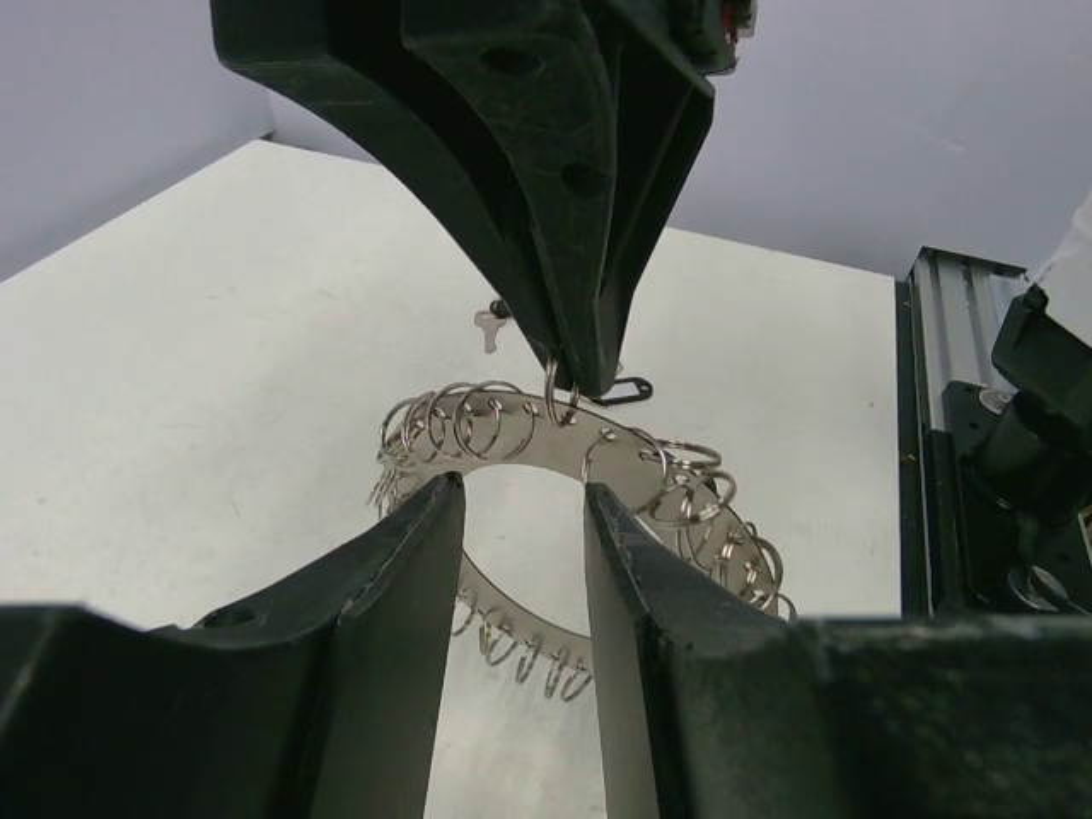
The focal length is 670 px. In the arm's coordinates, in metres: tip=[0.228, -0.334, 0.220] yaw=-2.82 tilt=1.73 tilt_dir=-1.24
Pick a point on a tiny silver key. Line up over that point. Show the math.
Tiny silver key: at (492, 326)
Going straight down, the gripper lands at: (519, 494)
Gap right in the picture ≈ -0.032 m
Gap up in the picture ≈ 0.342 m
Picture right, in the arm's axes = (cos(yaw), sin(yaw)) = (cos(-2.82), sin(-2.82)) = (-0.949, -0.316)
Picture up, in the arm's axes = (-sin(yaw), cos(yaw)) = (0.316, -0.949)
Move = gap right × picture right + gap up × picture up = -0.032 × (-0.949, -0.316) + 0.342 × (0.316, -0.949) = (0.138, -0.314) m
Target = tip + move = (0.228, -0.334) + (0.138, -0.314) = (0.366, -0.648) m
Distance to move = √(0.138² + (-0.314)²) = 0.343 m
Already lined up (within 0.02 m)? 0.343 ≥ 0.02, so no
